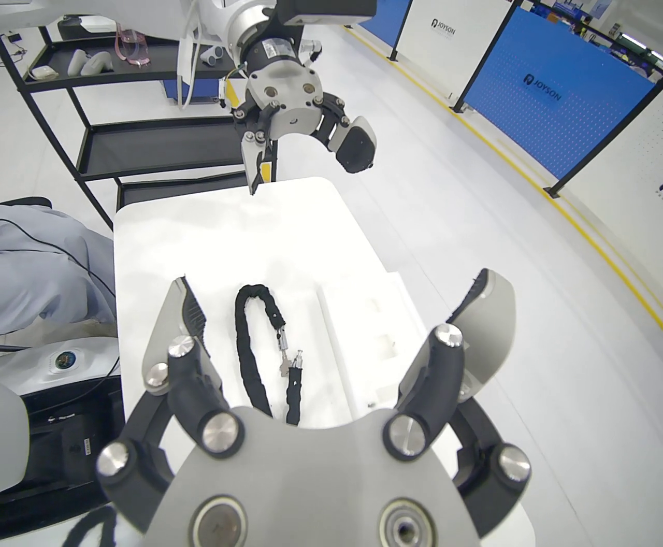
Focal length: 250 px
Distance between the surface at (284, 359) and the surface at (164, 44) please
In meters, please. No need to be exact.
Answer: Roughly 1.16m in a straight line.
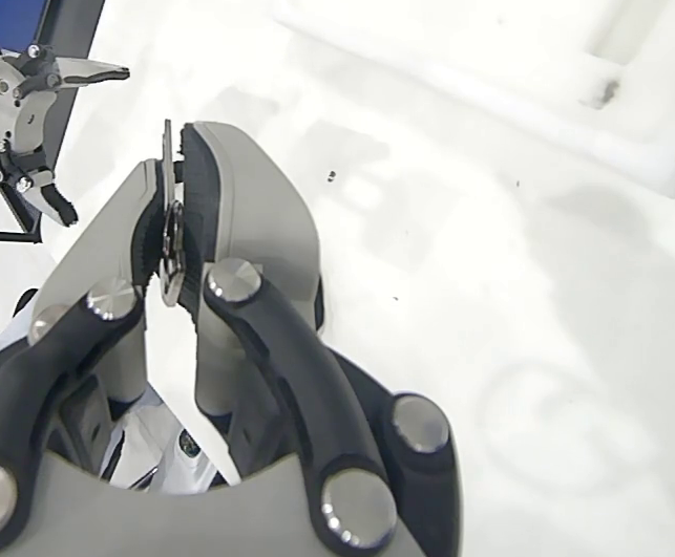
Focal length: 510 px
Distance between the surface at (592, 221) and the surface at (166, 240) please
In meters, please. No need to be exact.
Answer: Roughly 0.28m in a straight line.
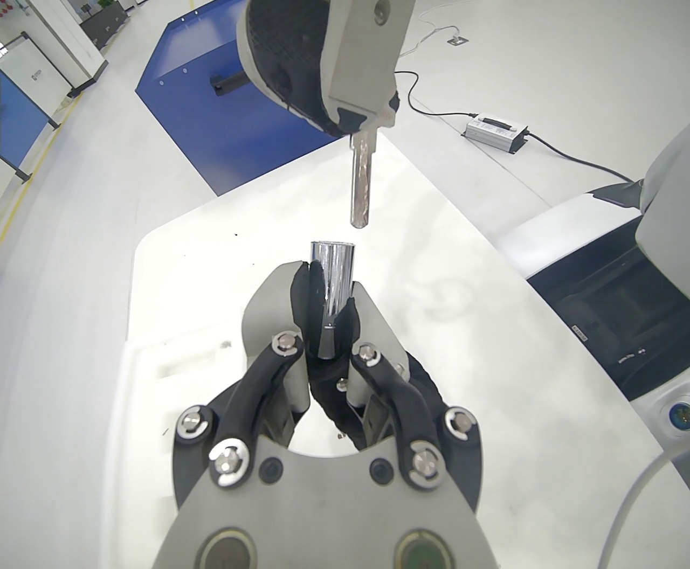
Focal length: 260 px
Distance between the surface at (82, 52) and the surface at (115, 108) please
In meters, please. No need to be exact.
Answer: Roughly 2.60m in a straight line.
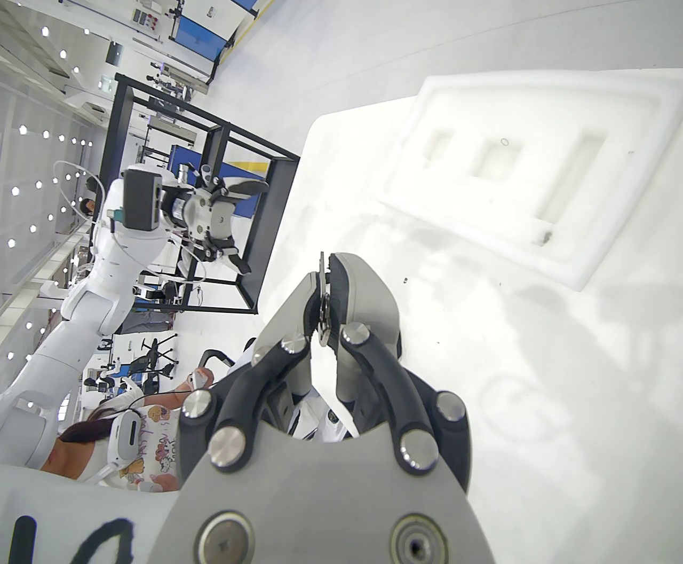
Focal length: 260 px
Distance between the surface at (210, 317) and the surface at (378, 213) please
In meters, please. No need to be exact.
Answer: Roughly 2.70m in a straight line.
